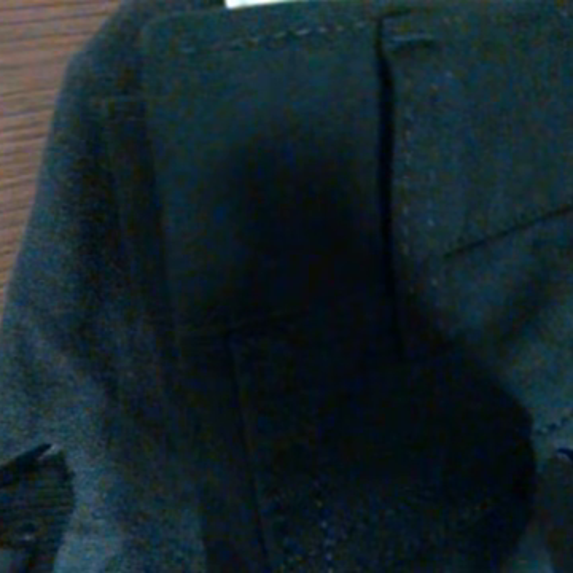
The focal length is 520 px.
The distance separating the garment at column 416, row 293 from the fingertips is 60 mm.
